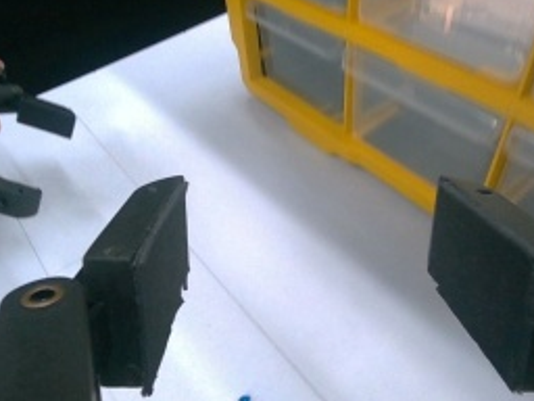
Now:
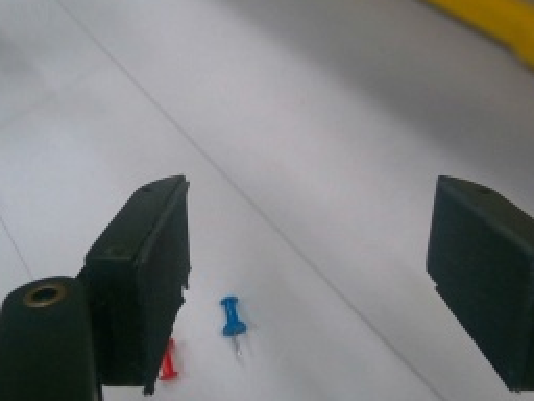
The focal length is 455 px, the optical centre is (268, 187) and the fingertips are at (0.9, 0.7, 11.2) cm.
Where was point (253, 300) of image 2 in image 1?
[261, 398]
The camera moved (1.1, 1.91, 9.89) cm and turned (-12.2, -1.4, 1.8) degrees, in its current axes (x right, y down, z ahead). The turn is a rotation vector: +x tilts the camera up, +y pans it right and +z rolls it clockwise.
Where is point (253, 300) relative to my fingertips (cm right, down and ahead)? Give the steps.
In image 1: (261, 398)
Lens distortion: small
Without the rotation = (261, 398) rotated by (12.2, 1.4, -1.8) degrees = (277, 289)
Parallax in x = 277 - 253 = 24 px
Pixels from centre = 277 - 268 = 9 px
Depth = (focal length * move right - pixels from centre * move ahead) / parallax = (455 * 1.1 - 9 * 9.89) / 24 = (500.5 - 89.01) / 24 = 411.49 / 24 = 17.1 cm
Right of the camera = (x - centre x) * depth / focal length = (253 - 268) * 17.1 / 455 = -0.6 cm
Down from the camera = (y - centre y) * depth / focal length = (300 - 187) * 17.1 / 455 = 4.2 cm
Offset = (right, down, depth) - fingertips = (-0.6, 4.2, 17.1) - (0.9, 0.7, 11.2) = (-1.5, 3.5, 5.9) cm
If I closed now, would that point be between the fingertips? no
